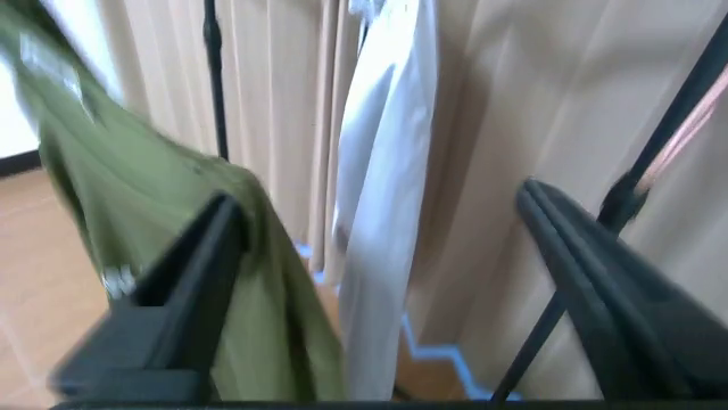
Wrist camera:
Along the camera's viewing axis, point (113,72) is 1.243 m out.
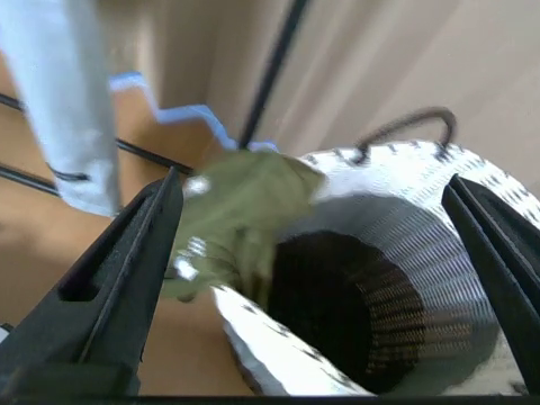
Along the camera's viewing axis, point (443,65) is 0.711 m out.
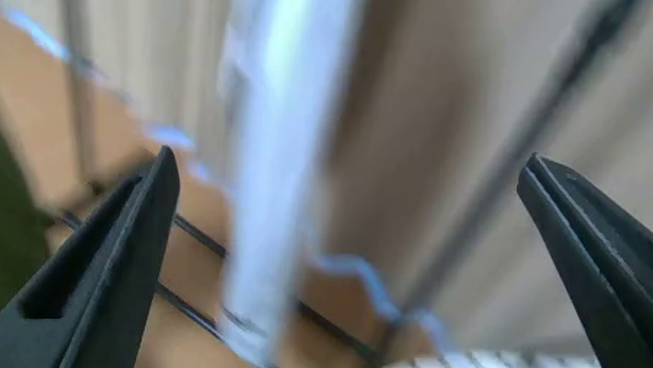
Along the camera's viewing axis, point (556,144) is 0.739 m out.
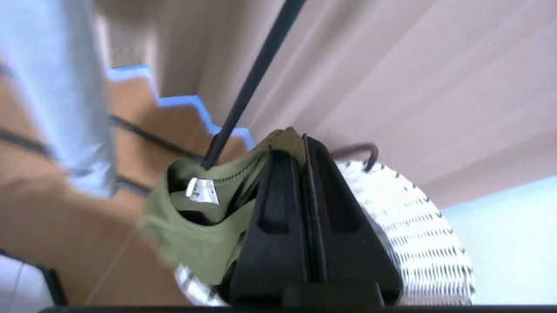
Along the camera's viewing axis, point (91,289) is 0.615 m out.
